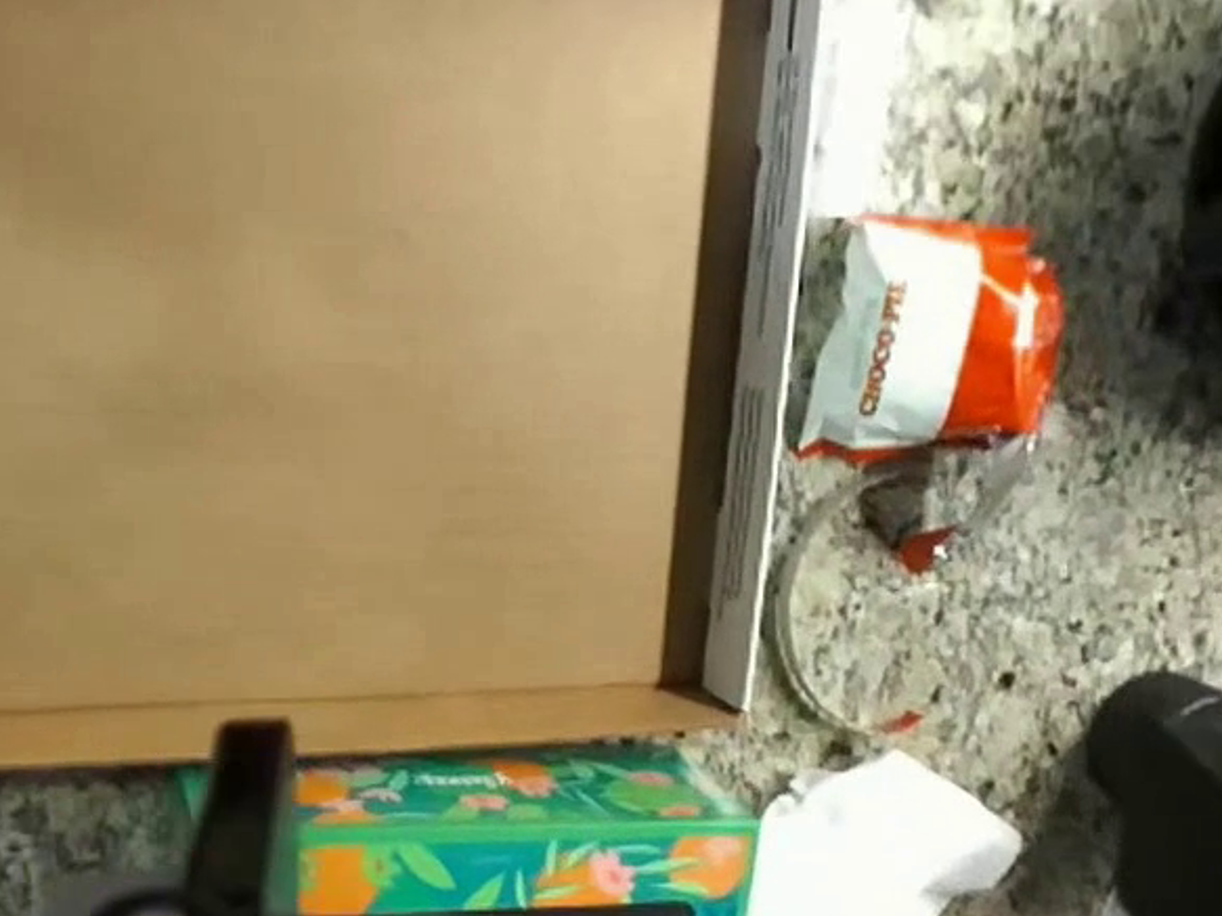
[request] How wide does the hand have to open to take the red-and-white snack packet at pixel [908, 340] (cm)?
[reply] Something like 9.3 cm.
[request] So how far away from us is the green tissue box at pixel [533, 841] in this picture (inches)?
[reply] Somewhere near 23.1 in.
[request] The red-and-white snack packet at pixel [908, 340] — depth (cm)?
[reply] The red-and-white snack packet at pixel [908, 340] sits about 61.6 cm away.
